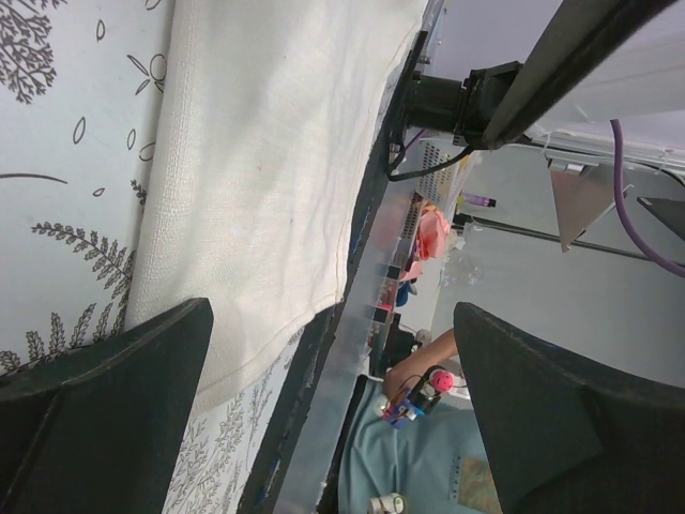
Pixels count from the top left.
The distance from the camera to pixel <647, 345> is 265 centimetres.
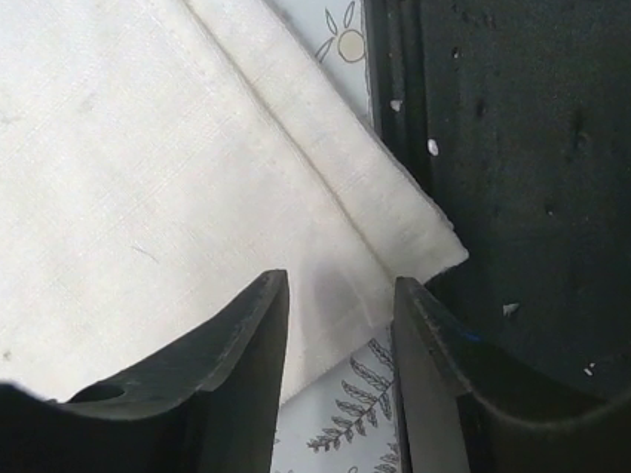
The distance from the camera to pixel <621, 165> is 15 centimetres.
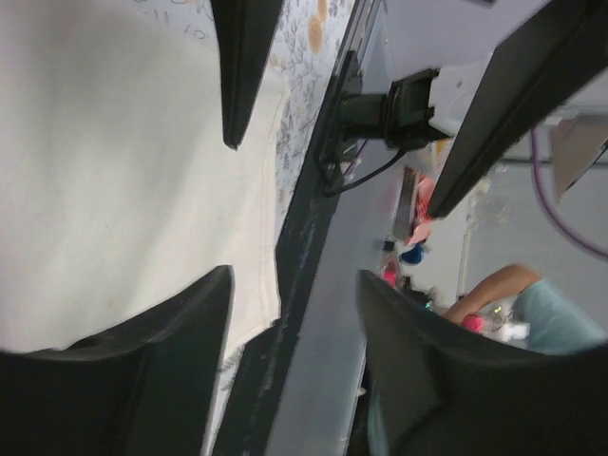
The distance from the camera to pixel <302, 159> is 43 centimetres.
